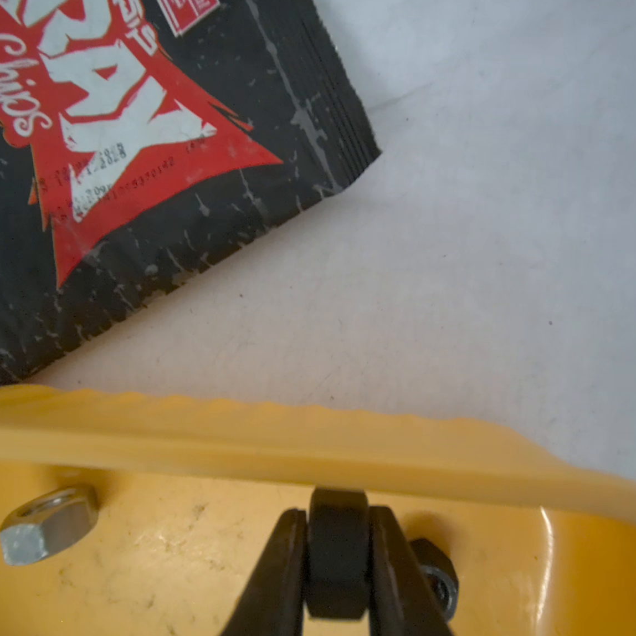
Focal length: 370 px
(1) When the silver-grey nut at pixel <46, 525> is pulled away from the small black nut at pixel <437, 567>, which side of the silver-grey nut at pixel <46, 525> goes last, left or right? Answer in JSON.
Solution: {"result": "right"}
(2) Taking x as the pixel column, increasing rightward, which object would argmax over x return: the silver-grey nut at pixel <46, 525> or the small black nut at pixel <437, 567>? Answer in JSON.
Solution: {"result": "the small black nut"}
